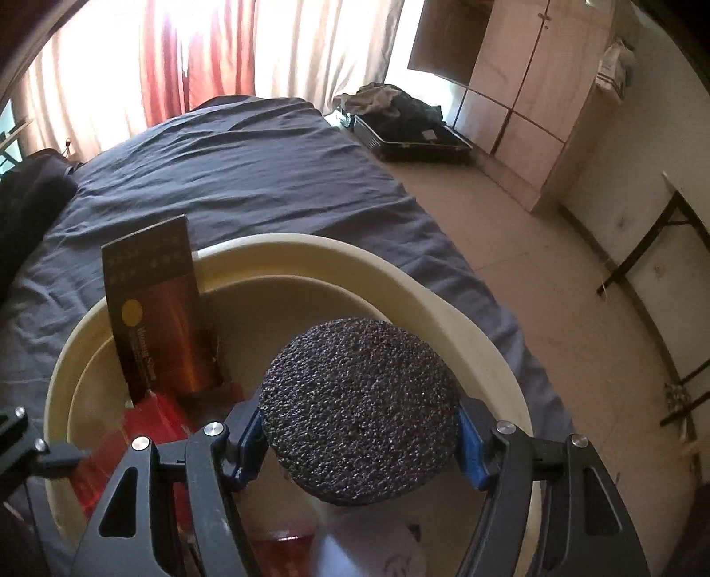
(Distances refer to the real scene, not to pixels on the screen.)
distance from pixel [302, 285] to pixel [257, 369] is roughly 5.3cm
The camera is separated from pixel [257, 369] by 14.0cm.
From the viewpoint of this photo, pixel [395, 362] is 9.4cm away.
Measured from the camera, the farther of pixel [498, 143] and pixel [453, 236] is pixel [498, 143].
